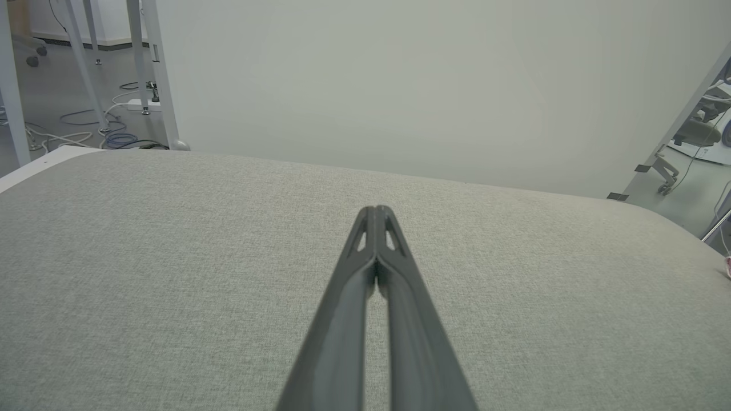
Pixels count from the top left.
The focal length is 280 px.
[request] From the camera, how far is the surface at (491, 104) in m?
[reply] 0.621m
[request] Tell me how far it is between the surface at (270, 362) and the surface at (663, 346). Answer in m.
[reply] 0.357m
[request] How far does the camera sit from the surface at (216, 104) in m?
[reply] 0.635m
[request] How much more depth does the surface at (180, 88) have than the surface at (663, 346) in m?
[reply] 0.368m
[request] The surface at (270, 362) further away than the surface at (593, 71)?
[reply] no
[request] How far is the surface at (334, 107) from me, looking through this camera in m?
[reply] 0.631m
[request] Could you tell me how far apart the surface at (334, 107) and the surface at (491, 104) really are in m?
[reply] 0.353m
